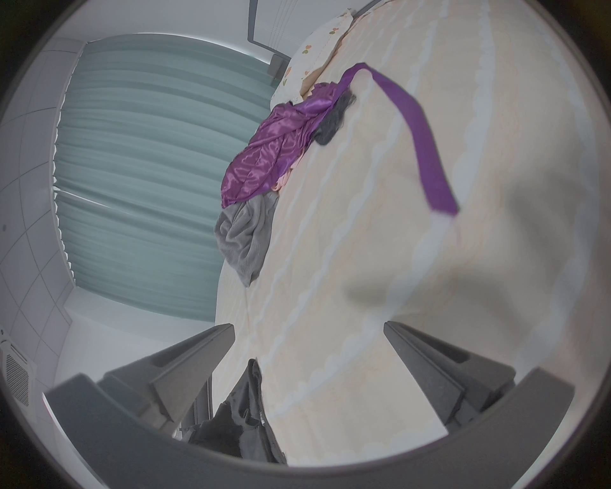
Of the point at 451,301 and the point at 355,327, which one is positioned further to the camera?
the point at 355,327

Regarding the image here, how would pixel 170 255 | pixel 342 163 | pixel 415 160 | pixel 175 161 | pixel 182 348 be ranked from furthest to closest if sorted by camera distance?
pixel 170 255 > pixel 175 161 > pixel 342 163 > pixel 415 160 > pixel 182 348

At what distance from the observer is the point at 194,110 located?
0.939 m

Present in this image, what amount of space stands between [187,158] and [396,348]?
5.567 ft

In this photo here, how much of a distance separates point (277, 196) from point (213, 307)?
2.433 metres

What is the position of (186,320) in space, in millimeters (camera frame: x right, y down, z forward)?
(-1865, 1183, 2105)

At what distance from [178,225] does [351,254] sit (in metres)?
1.858

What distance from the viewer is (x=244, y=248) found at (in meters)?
0.336

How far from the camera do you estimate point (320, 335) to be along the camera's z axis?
142 mm

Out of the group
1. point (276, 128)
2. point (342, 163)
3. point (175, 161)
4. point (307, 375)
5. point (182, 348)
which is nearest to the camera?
point (182, 348)

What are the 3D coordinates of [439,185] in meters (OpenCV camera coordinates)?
(0.083, -0.037, 0.081)

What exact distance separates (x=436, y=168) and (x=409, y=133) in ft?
0.153

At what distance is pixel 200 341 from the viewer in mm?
61

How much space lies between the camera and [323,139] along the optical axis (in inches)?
8.96

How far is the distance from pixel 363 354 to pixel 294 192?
0.260 m

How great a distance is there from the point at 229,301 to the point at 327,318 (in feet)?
2.064

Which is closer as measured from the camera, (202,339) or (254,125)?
(202,339)

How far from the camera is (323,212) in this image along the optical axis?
188 mm

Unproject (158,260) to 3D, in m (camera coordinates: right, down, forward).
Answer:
(-1.712, 0.187, 1.533)

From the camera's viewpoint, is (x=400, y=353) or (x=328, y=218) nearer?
(x=400, y=353)

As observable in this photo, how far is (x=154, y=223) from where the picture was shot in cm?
131.1

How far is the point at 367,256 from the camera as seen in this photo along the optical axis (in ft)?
0.399

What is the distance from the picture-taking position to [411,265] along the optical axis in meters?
0.090
